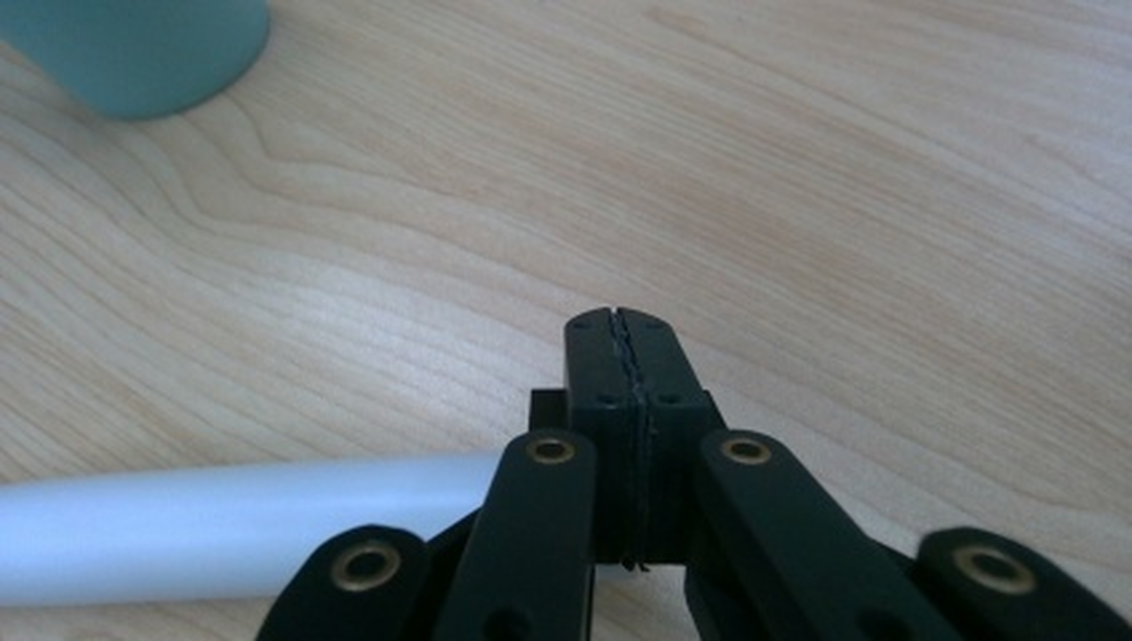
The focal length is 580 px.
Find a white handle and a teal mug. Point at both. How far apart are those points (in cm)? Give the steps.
White handle: pixel (185, 532), depth ~ 10.9 cm
Teal mug: pixel (142, 57), depth ~ 16.5 cm
Offset across the image ~ 12.6 cm
Depth offset = 16.5 - 10.9 = 5.6 cm
Total distance = sqrt(offset across the image**2 + depth offset**2) = sqrt(12.6**2 + 5.6**2) = 13.8 cm
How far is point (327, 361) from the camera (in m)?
0.143
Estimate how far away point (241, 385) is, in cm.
14.1
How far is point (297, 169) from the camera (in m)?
0.170
